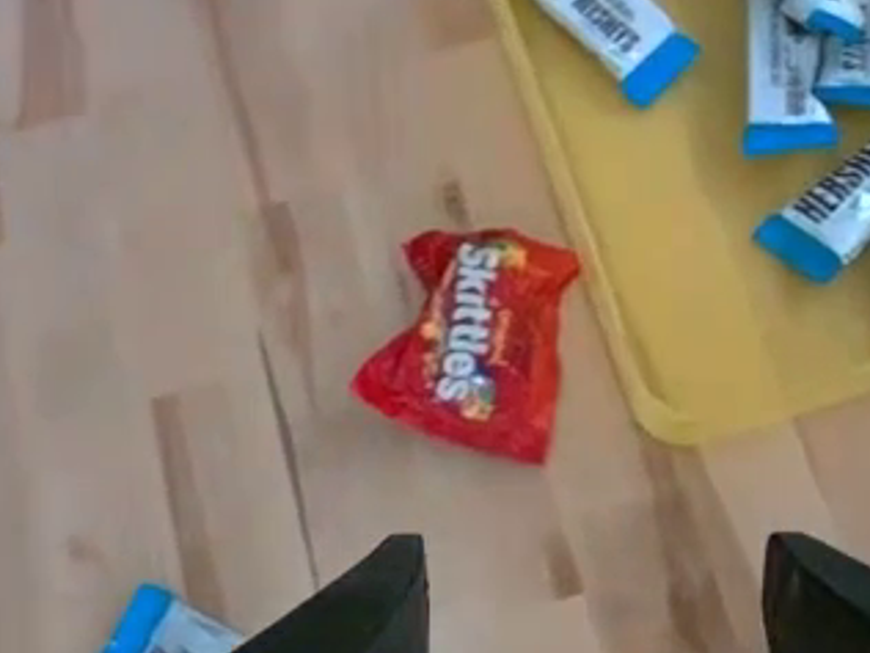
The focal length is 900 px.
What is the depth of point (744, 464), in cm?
31.2
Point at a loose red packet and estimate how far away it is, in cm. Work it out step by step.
Location: (472, 343)
Edge pixels: (444, 438), (513, 231)
Apparent size = √((513 - 444)² + (438 - 231)²) = 218 px
True size ≈ 7.8 cm
Depth = focal length × true size / apparent size = 900 × 7.8 / 218 = 32.2 cm
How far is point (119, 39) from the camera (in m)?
0.37
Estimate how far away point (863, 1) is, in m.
0.34
